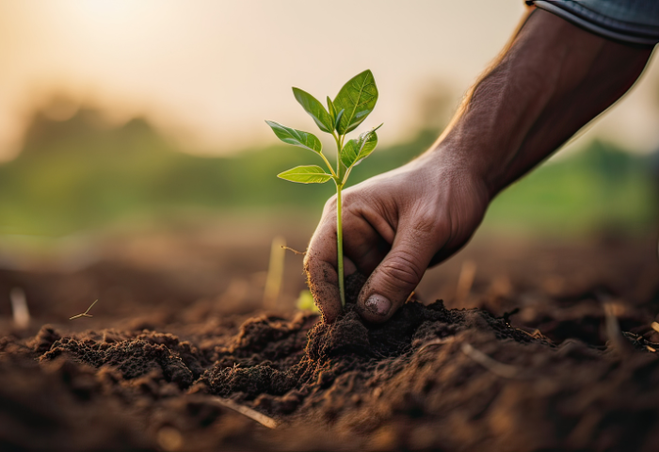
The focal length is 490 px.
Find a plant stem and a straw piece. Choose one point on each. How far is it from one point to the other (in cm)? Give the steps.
Plant stem: pixel (340, 244), depth: about 34.3 cm
Straw piece: pixel (247, 411), depth: about 26.7 cm
Difference in the image plane: about 10.3 cm
Depth difference = 34.3 - 26.7 = 7.6 cm
Total distance = sqrt(difference in the image plane^2 + depth difference^2) = sqrt(10.3^2 + 7.6^2) = 12.8 cm
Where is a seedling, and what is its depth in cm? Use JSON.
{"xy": [339, 128], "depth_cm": 33.3}
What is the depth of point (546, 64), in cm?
37.3
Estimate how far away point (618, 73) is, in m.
0.39
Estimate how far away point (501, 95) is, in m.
0.38
